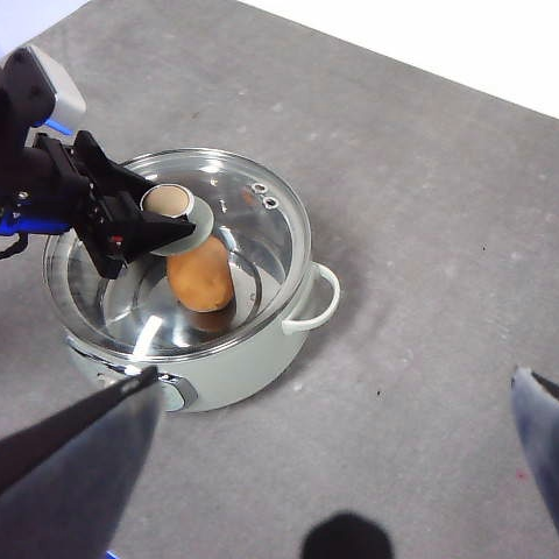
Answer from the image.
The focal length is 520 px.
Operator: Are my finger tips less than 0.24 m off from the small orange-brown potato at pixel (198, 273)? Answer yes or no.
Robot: No
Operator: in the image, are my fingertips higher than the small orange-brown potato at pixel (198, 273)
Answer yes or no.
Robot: No
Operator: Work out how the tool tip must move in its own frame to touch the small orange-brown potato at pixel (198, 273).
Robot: 0.134 m to the left, then 0.106 m down, then 0.357 m forward
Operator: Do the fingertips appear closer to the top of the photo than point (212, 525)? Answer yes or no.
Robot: Yes
